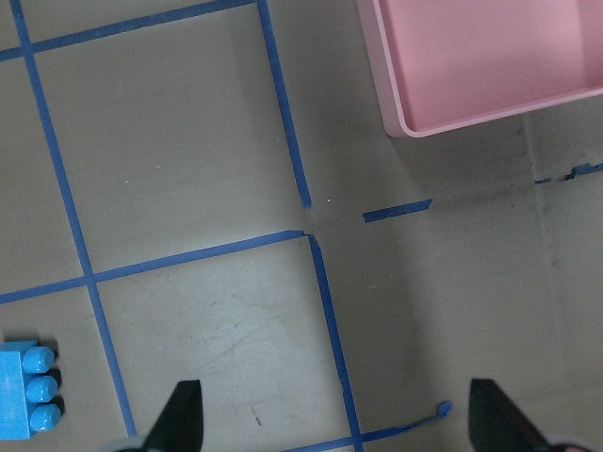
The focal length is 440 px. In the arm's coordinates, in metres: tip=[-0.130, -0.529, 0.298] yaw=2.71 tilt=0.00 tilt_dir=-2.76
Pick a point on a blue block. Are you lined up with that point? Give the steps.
Blue block: pixel (25, 390)
Going straight down, the gripper lands at: (315, 252)
Error right in the picture ≈ -0.302 m
Error up in the picture ≈ -0.139 m
Picture right, in the arm's axes = (cos(yaw), sin(yaw)) = (cos(2.71), sin(2.71)) = (-0.908, 0.418)
Picture up, in the arm's axes = (-sin(yaw), cos(yaw)) = (-0.418, -0.908)
Move = error right × picture right + error up × picture up = -0.302 × (-0.908, 0.418) + (-0.139) × (-0.418, -0.908) = (0.332, 0.000) m
Target = tip + move = (-0.130, -0.529) + (0.332, 0.000) = (0.202, -0.529) m
Distance to move = √(0.332² + 0.000²) = 0.332 m
Lined up (within 0.02 m)? 0.332 ≥ 0.02, so no
